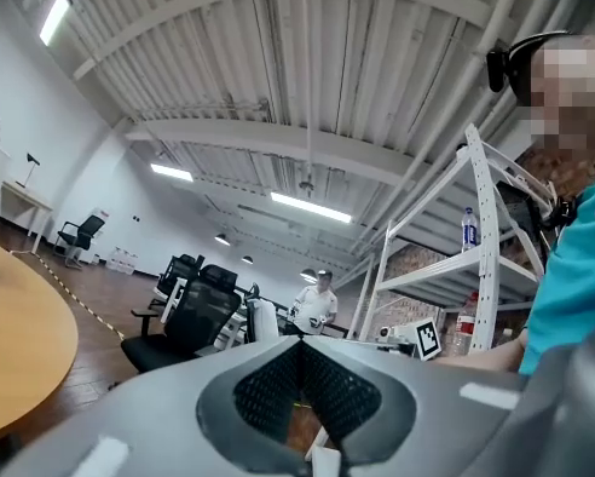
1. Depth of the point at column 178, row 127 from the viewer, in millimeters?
About 2362 mm
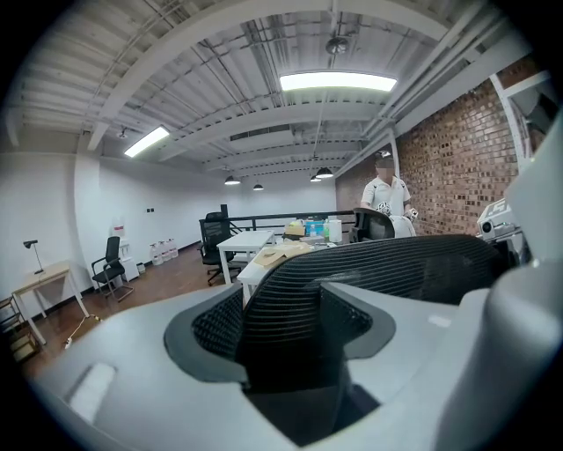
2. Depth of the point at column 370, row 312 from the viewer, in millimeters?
About 47 mm
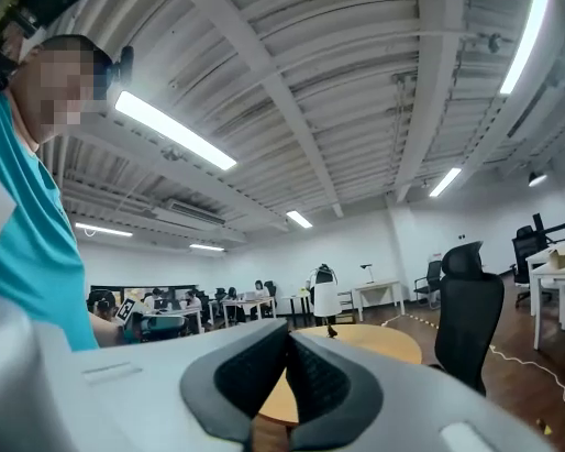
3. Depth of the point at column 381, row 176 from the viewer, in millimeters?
About 3269 mm
